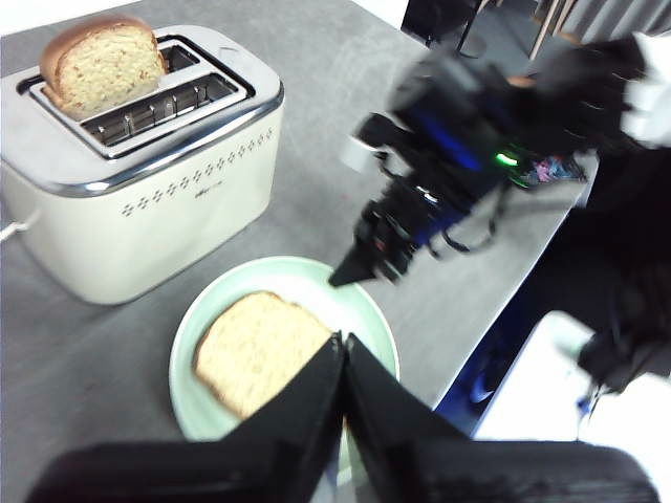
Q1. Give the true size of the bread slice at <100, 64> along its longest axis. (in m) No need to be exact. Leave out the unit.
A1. 0.10

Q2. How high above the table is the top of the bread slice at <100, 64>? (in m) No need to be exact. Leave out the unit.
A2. 0.23

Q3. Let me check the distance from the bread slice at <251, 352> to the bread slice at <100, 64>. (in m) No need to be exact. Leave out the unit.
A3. 0.28

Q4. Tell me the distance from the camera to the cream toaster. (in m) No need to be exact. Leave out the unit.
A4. 0.36

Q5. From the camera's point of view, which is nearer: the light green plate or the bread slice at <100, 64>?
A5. bread slice

